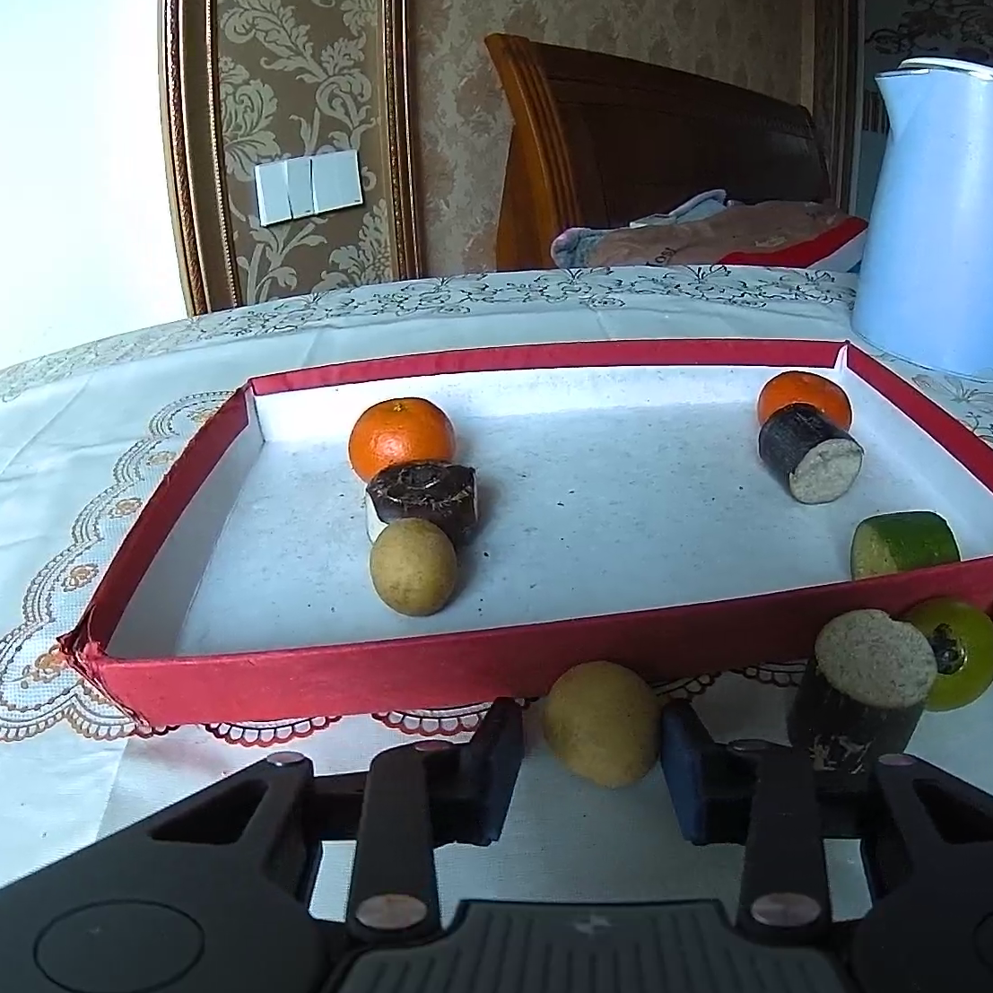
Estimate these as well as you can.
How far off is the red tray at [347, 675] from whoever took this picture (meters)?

0.16

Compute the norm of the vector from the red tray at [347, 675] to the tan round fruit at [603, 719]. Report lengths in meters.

0.06

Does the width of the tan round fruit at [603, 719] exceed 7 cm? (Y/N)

N

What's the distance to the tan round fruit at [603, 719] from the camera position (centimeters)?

15

